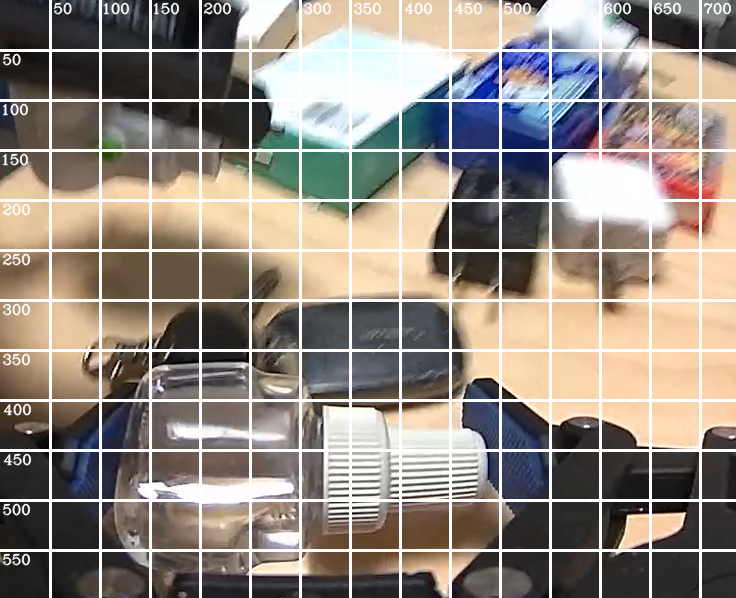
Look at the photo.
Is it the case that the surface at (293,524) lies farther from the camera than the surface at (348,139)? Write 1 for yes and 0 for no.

0

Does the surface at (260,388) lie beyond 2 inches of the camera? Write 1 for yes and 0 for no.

1

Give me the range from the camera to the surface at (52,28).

3.9 inches.

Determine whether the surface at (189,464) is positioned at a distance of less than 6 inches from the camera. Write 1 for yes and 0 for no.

1

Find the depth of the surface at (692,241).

10.0 inches.

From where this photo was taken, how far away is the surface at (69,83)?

4.8 inches.

